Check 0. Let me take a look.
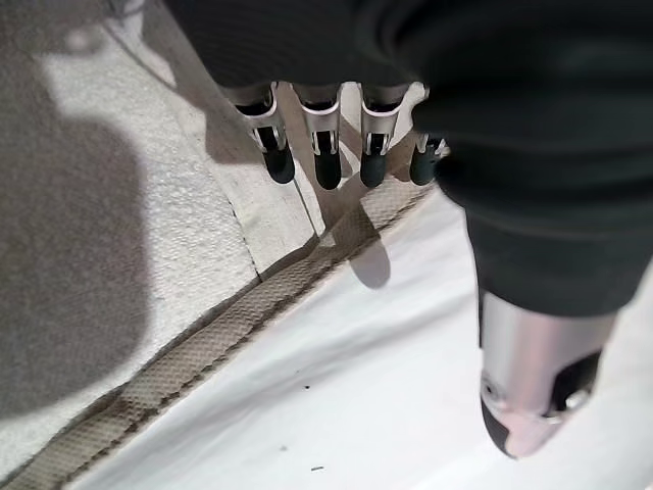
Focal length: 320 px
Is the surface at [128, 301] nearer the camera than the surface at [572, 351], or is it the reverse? That would be the surface at [572, 351].
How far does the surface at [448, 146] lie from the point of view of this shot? Roughly 6.4 centimeters from the viewpoint.
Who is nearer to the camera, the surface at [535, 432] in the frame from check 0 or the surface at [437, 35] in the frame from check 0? The nearer one is the surface at [437, 35] in the frame from check 0.
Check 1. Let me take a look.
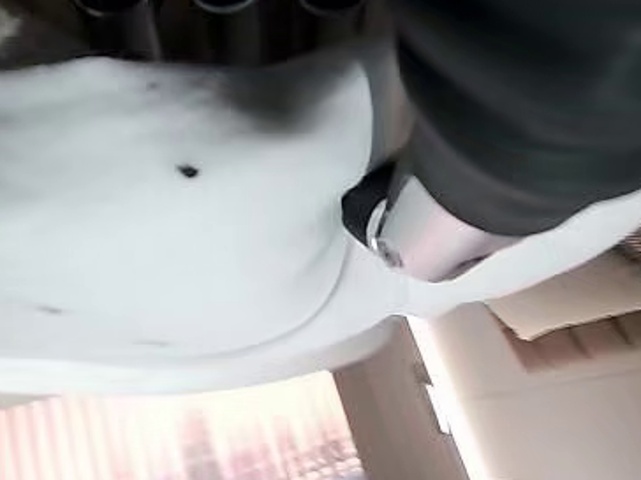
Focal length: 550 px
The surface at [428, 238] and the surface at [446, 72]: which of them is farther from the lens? The surface at [428, 238] is more distant.
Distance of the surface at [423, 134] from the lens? 8.3 centimeters from the camera.
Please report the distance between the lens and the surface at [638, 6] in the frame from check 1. Around 5.5 centimeters.
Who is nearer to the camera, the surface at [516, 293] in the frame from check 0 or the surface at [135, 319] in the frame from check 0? I'd say the surface at [516, 293] in the frame from check 0.
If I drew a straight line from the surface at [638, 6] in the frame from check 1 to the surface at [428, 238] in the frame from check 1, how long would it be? It comes to 5.0 centimeters.
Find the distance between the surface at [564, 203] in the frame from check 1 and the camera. Somewhere near 7.9 centimeters.
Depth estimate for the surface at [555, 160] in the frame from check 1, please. Estimated at 7.3 centimeters.
